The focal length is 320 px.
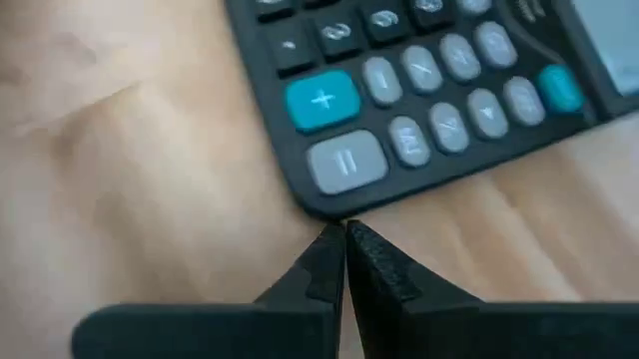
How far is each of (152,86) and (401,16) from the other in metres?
0.092

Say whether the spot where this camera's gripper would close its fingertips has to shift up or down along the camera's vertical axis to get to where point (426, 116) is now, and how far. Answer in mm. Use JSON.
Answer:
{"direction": "up", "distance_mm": 40}

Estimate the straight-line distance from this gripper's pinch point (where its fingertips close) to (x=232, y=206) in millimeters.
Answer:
41

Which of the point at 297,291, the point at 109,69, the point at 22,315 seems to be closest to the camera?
the point at 297,291

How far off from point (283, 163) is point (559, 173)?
0.118 metres

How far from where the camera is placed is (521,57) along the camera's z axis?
0.118 m

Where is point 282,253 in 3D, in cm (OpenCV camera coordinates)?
(-1.2, 2.6, 10.9)

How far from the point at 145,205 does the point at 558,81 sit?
0.484ft

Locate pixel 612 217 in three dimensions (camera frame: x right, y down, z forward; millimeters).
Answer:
(125, 17, 137)

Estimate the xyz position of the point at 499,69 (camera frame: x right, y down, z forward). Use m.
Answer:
(0.065, -0.039, 0.117)

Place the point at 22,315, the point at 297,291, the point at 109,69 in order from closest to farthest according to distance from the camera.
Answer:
the point at 297,291, the point at 22,315, the point at 109,69

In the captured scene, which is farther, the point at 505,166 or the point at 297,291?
the point at 505,166

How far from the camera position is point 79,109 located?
0.355ft

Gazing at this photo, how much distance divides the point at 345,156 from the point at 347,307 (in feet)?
0.168

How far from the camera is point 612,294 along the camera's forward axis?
0.421 feet

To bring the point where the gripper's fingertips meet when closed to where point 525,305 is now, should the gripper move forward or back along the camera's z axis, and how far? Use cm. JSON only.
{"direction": "back", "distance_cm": 7.4}

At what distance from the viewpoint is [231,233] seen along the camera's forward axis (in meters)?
0.108

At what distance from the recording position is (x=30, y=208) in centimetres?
9.9

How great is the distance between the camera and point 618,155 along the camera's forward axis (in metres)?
0.144

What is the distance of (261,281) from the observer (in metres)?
0.106

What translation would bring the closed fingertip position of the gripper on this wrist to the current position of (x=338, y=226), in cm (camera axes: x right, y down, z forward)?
(-0.4, -0.4, -1.0)

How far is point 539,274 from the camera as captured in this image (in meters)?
0.125

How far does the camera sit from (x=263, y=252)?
0.108 meters

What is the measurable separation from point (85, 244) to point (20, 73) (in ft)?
0.204

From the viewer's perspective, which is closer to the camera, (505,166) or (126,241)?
(126,241)

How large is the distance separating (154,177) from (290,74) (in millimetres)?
57

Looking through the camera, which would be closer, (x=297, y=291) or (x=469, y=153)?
(x=297, y=291)
